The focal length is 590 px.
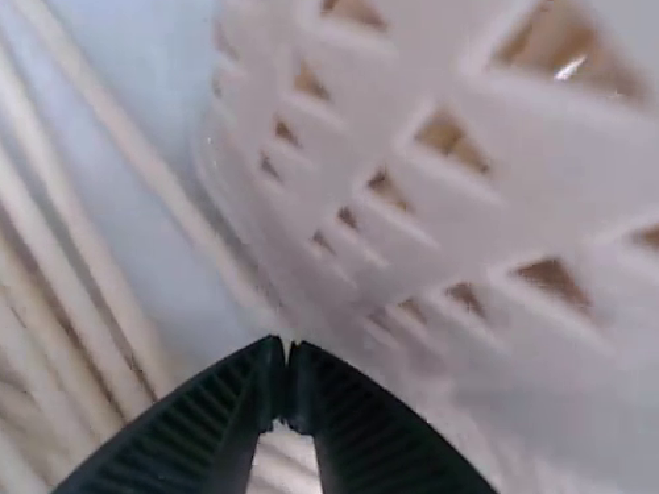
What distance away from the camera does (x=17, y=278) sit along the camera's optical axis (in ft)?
0.405

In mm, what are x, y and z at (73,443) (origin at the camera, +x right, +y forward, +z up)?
(-52, 120, -40)

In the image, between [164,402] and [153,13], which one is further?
[153,13]

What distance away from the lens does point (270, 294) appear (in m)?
0.134

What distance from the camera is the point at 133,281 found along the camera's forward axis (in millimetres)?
129

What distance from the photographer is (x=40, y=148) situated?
12.9 centimetres

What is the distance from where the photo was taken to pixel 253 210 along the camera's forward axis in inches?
5.04

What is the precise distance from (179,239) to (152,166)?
17 mm

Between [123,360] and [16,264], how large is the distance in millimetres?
30

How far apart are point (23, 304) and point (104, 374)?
0.022m

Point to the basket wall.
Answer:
[432,186]

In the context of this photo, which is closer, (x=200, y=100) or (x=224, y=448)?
(x=224, y=448)

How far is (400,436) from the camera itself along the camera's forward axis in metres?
0.096

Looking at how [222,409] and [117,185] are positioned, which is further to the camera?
[117,185]

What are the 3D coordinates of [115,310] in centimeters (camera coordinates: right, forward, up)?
(-4.6, 12.7, -1.4)

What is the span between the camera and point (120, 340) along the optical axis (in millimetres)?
126

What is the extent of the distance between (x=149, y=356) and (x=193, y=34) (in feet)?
0.243

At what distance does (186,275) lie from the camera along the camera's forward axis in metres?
0.131
